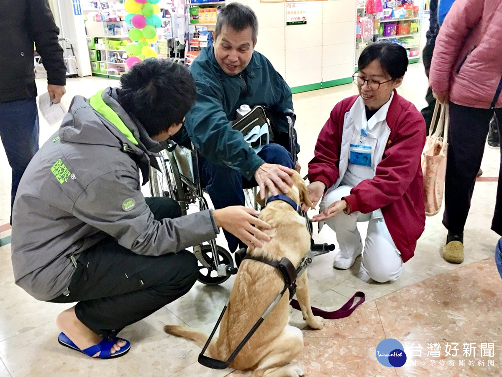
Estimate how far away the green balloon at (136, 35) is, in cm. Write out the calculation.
Edge pixels: (128, 34), (142, 34)
Actual size ~ 24.4 cm
Size in the image = 142 - 128 = 14 px
Focal length ~ 410 px
Distance from the camera = focal length * actual size / size in the image = 410 * 24.4 / 14 = 714.6 cm
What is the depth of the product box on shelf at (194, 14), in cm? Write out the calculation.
Edge pixels: (194, 6), (194, 23)
Actual size ~ 28.5 cm
Size in the image = 23 - 6 = 17 px
Distance from the camera = focal length * actual size / size in the image = 410 * 28.5 / 17 = 687.4 cm
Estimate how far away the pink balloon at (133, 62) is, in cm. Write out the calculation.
Edge pixels: (127, 67), (140, 59)
Actual size ~ 26.8 cm
Size in the image = sqrt((140 - 127)**2 + (67 - 59)**2) = 15 px
Distance from the camera = focal length * actual size / size in the image = 410 * 26.8 / 15 = 732.5 cm
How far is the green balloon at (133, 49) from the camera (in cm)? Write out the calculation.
Edge pixels: (125, 49), (141, 49)
Actual size ~ 28.5 cm
Size in the image = 141 - 125 = 16 px
Distance from the camera = focal length * actual size / size in the image = 410 * 28.5 / 16 = 730.3 cm
